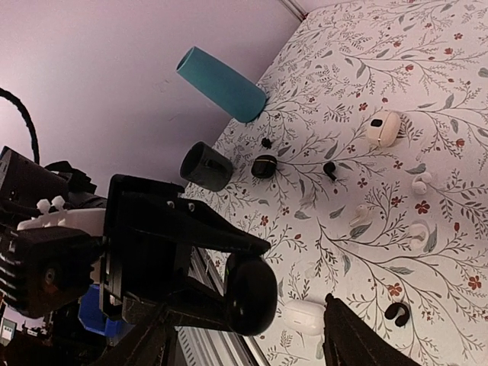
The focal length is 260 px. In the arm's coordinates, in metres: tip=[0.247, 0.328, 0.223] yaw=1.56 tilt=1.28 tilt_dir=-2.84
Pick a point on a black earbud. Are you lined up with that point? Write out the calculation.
Black earbud: pixel (392, 312)
Where the gripper would land, going straight down: (395, 325)
Error right in the picture: about 0.000 m
Error up in the picture: about 0.014 m
Picture right, in the arm's axes = (cos(yaw), sin(yaw)) = (cos(1.56), sin(1.56)) = (0.011, 1.000)
Picture up, in the arm's axes = (-sin(yaw), cos(yaw)) = (-1.000, 0.011)
Move = error right * picture right + error up * picture up = 0.000 * (0.011, 1.000) + 0.014 * (-1.000, 0.011) = (-0.014, 0.000) m
New position = tip + move = (0.247, 0.328) + (-0.014, 0.000) = (0.233, 0.328) m
Length of the move = sqrt((-0.014)^2 + 0.000^2) = 0.014 m
Lined up (within 0.02 m)? 0.014 < 0.02, so yes
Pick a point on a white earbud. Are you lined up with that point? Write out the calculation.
White earbud: pixel (419, 187)
Where the gripper would land, going straight down: (395, 325)
Error right in the picture: about 0.073 m
Error up in the picture: about 0.133 m
Picture right, in the arm's axes = (cos(yaw), sin(yaw)) = (cos(1.56), sin(1.56)) = (0.011, 1.000)
Picture up, in the arm's axes = (-sin(yaw), cos(yaw)) = (-1.000, 0.011)
Move = error right * picture right + error up * picture up = 0.073 * (0.011, 1.000) + 0.133 * (-1.000, 0.011) = (-0.132, 0.074) m
New position = tip + move = (0.247, 0.328) + (-0.132, 0.074) = (0.115, 0.402) m
Length of the move = sqrt((-0.132)^2 + 0.074^2) = 0.151 m
Lined up (within 0.02 m)? 0.151 >= 0.02, so no
